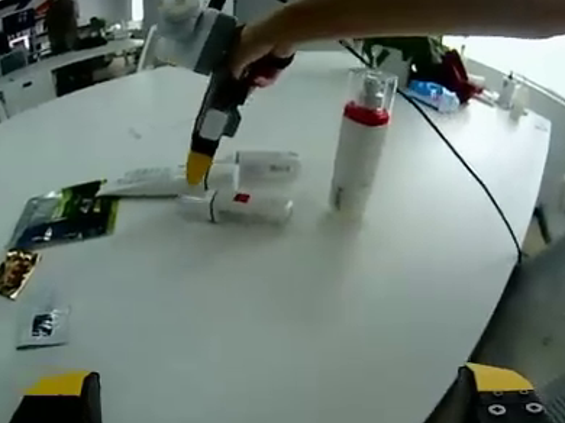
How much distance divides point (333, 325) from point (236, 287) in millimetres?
90

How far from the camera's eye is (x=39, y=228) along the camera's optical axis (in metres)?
0.29

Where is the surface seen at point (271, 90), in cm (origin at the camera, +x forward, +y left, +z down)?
(74.0, 2.7, -30.8)

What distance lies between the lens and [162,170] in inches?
14.12

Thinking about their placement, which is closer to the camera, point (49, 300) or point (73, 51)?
point (49, 300)

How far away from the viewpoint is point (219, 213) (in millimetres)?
323

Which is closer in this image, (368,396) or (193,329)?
(368,396)

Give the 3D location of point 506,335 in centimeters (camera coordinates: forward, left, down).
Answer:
(21.1, -20.9, 11.0)

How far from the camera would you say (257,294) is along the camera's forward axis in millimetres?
256

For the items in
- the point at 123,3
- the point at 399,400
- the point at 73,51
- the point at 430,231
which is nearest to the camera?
the point at 399,400

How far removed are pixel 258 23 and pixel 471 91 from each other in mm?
974

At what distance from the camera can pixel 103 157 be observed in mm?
439

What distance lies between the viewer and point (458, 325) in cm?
23.5

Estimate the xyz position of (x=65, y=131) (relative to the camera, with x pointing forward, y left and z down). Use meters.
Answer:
(0.542, 0.478, -0.188)

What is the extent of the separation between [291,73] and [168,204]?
0.74 m

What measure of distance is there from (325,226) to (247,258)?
9.6 cm

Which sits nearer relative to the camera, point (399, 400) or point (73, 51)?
point (399, 400)

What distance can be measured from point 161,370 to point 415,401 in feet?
0.63

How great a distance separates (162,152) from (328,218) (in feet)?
0.91

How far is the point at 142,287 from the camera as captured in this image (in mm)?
251

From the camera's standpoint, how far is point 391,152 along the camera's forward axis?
0.50 m

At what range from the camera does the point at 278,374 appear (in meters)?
0.20

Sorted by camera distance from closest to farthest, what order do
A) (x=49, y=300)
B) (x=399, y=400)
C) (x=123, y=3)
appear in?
1. (x=399, y=400)
2. (x=49, y=300)
3. (x=123, y=3)
